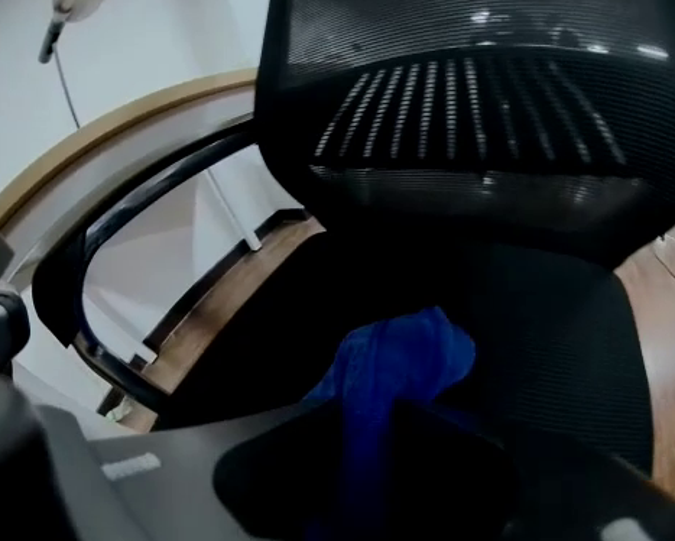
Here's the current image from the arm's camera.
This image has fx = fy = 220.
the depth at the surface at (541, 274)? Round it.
about 18 centimetres
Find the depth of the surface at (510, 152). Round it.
about 15 centimetres
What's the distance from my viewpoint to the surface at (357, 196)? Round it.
about 29 centimetres
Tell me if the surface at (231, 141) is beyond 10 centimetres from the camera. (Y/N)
Y
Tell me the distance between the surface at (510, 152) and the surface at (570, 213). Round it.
about 9 centimetres
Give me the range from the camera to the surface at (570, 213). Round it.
about 14 centimetres
